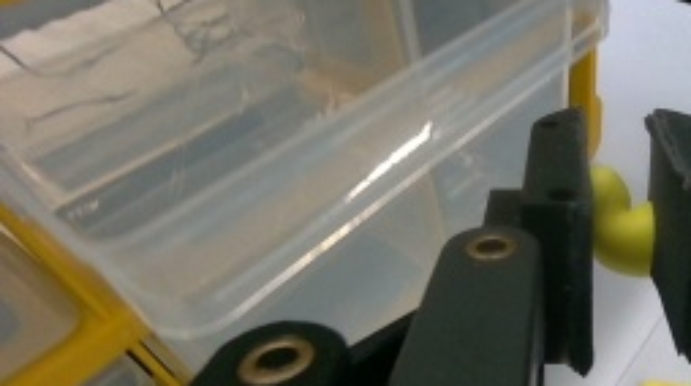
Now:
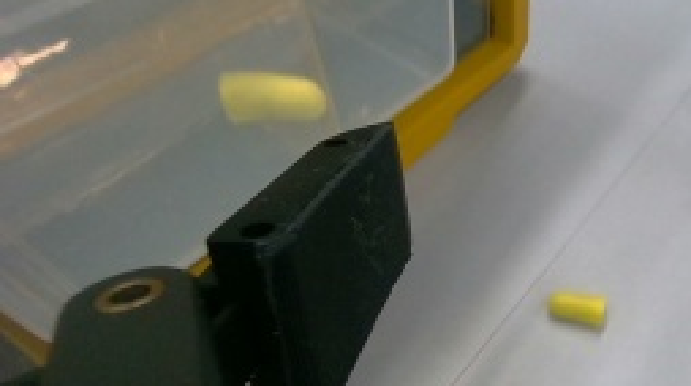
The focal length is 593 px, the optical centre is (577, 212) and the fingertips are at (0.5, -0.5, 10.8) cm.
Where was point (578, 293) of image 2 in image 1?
[666, 383]
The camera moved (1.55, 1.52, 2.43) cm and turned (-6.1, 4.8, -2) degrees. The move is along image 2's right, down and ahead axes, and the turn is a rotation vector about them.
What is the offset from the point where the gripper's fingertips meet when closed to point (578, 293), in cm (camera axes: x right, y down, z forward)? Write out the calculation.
Match in image 1: (666, 383)
Lens distortion: small
Without the rotation = (666, 383) rotated by (6.1, -4.8, 2) degrees = (609, 317)
Disparity in x = 609 - 578 = 31 px
Pixels from centre = 609 - 577 = 32 px
Depth = (focal length · move right - pixels from centre · move ahead) / disparity = (593 · 1.55 - 32 · 2.43) / 31 = (919.15 - 77.76) / 31 = 841.39 / 31 = 27.1 cm
Right of the camera = (x - centre x) · depth / focal length = (578 - 577) · 27.1 / 593 = 0.0 cm
Down from the camera = (y - centre y) · depth / focal length = (293 - 212) · 27.1 / 593 = 3.7 cm
From the fingertips = (right, down, depth) - fingertips = (0.0, 3.7, 27.1) - (0.5, -0.5, 10.8) = (-0.5, 4.2, 16.3) cm
Would the fingertips close on that exact spot? no
